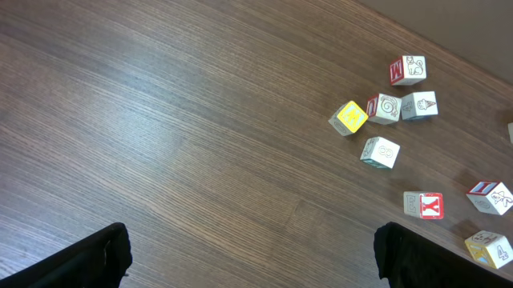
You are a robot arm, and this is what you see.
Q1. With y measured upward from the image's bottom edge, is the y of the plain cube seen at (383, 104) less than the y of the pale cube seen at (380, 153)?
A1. No

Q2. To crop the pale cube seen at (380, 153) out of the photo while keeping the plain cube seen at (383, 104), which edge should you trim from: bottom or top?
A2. Bottom

